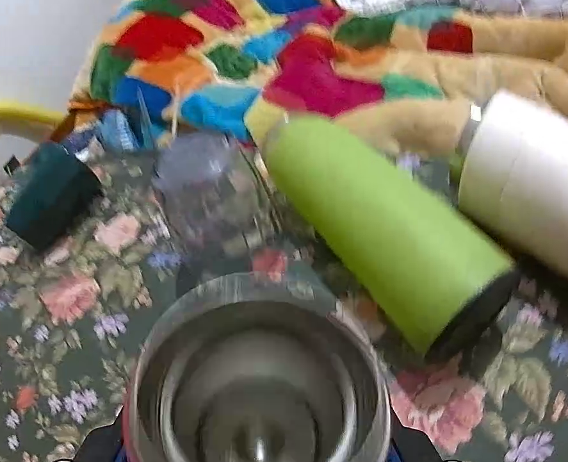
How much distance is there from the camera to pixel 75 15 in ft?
4.556

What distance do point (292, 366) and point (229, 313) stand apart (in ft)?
0.059

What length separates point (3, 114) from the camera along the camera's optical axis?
1.100m

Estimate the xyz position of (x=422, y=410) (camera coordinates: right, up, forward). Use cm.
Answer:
(7.4, -9.0, 18.2)

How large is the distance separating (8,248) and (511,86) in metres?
0.719

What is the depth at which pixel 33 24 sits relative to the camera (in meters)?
1.190

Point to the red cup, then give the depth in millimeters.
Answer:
(259,423), 76 millimeters

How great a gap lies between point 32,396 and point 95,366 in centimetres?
6.3

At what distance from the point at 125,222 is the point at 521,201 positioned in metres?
0.301

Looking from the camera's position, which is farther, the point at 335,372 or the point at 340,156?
the point at 340,156

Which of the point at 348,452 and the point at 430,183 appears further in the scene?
the point at 430,183

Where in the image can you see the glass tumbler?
[201,192]

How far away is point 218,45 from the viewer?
2.333 feet

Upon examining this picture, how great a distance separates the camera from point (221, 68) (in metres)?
0.686

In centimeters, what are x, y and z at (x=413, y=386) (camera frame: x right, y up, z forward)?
(7.0, -8.0, 19.1)

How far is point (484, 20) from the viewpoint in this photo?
0.547m

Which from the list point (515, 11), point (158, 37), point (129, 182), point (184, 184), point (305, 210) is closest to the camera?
point (184, 184)

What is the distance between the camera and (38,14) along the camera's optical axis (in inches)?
47.15

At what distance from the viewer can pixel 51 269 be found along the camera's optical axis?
0.315 m
